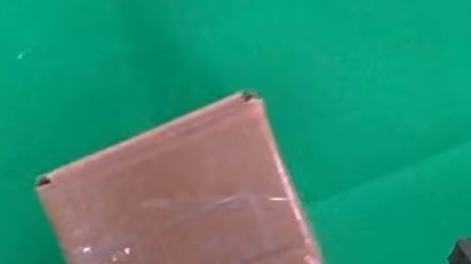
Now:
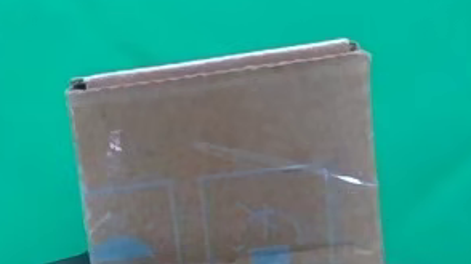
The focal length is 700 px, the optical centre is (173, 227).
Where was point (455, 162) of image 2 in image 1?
[364, 138]
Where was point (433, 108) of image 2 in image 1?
[365, 63]
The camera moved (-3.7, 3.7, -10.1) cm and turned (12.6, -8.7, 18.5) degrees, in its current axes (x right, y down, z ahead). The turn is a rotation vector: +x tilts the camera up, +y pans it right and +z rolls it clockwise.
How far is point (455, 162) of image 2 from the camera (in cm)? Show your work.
Match in image 1: (364, 138)
Lens distortion: small
With the camera's turn undone = (364, 138) rotated by (-12.6, 8.7, -18.5) degrees = (464, 214)
Disparity in y = 214 − 162 = 52 px
Pixels from centre = 214 − 227 = -13 px
Depth = (focal length × move down − pixels from centre × move ahead) / disparity = (700 × 3.7 − (-13) × (-10.1)) / 52 = (2590 − 131.3) / 52 = 2458.7 / 52 = 47.3 cm
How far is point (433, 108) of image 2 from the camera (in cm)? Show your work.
Match in image 1: (365, 63)
Lens distortion: small
With the camera's turn undone = (365, 63) rotated by (-12.6, 8.7, -18.5) degrees = (435, 144)
Disparity in y = 144 − 108 = 36 px
Pixels from centre = 144 − 227 = -83 px
Depth = (focal length × move down − pixels from centre × move ahead) / disparity = (700 × 3.7 − (-83) × (-10.1)) / 36 = (2590 − 838.3) / 36 = 1751.7 / 36 = 48.7 cm
